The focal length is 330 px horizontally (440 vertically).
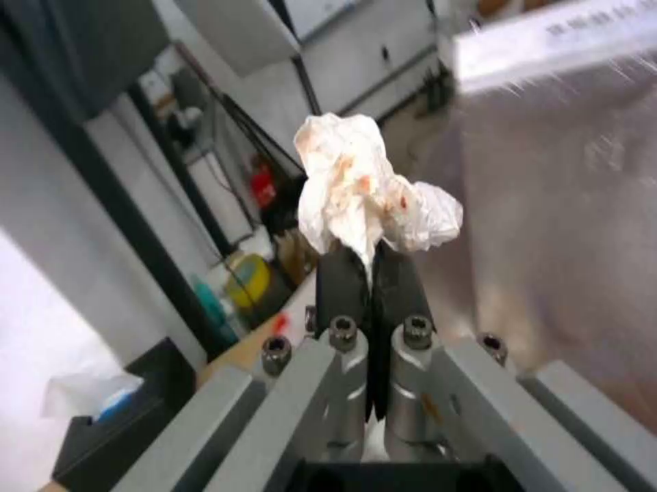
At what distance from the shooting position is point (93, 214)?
72.0 centimetres

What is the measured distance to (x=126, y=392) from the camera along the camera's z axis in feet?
1.887

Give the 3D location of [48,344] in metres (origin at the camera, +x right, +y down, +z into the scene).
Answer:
(-0.506, 0.131, 0.598)

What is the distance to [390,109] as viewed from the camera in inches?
118.58

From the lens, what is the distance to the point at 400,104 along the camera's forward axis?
2.982m

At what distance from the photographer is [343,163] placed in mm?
131

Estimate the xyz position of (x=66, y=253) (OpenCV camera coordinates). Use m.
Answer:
(-0.493, 0.008, 0.621)

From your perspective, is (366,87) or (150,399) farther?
(366,87)

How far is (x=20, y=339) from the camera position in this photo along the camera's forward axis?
0.579 metres

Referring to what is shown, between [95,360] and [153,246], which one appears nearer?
[95,360]

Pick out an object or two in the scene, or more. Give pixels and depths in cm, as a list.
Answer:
- crumpled white tissue (362, 184): 12.5 cm

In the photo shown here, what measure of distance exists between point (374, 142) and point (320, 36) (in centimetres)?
278.7

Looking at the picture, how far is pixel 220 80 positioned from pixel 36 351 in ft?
7.406

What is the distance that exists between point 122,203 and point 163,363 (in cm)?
25.6

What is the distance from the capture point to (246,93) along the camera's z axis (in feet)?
8.658

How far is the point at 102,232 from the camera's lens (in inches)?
28.79

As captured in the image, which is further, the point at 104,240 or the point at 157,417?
the point at 104,240

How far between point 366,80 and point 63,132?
2.625 metres
